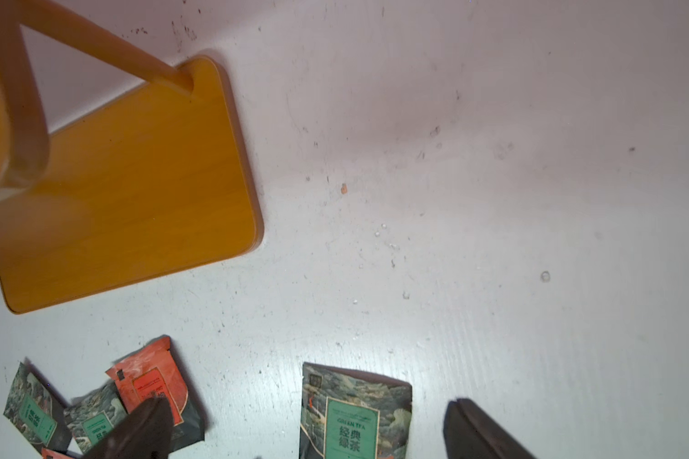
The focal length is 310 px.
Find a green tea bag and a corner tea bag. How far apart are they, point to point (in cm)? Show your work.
Green tea bag: at (95, 415), depth ~ 28.9 cm
Corner tea bag: at (357, 415), depth ~ 21.9 cm
Offset in the image plane ~ 24.0 cm
Depth offset = 28.9 - 21.9 = 7.0 cm
Total distance = sqrt(offset in the image plane**2 + depth offset**2) = sqrt(24.0**2 + 7.0**2) = 25.0 cm
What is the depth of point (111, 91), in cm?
25.5
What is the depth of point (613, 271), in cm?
16.6
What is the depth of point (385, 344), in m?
0.209
